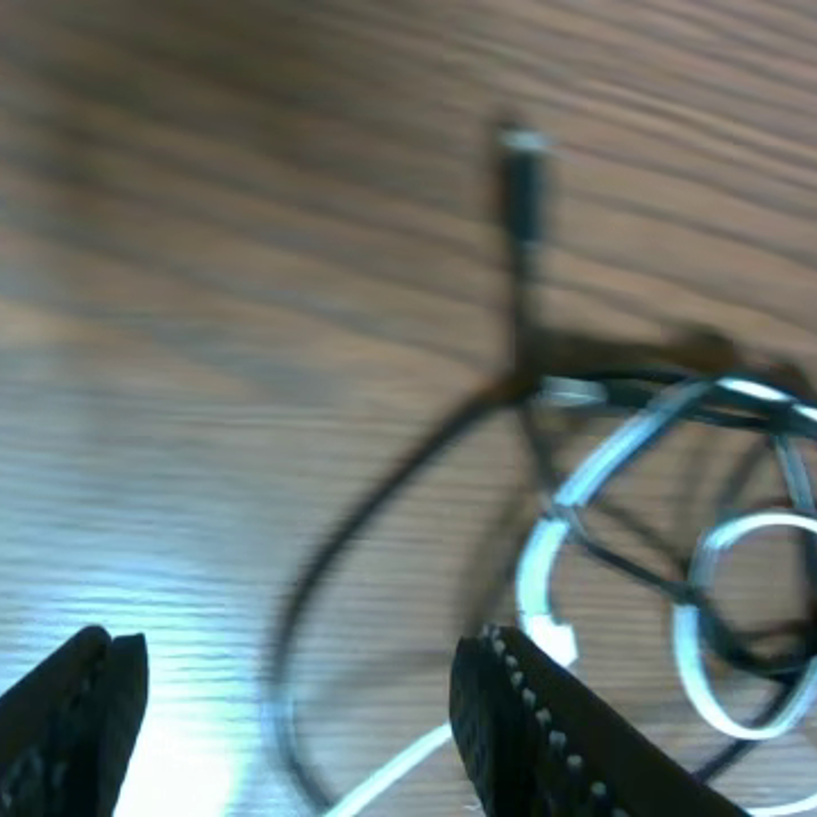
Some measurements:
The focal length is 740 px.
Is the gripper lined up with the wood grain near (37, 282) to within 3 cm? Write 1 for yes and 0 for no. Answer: 0
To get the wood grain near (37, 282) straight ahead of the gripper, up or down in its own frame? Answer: up
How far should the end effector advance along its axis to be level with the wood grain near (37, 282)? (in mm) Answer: about 92 mm
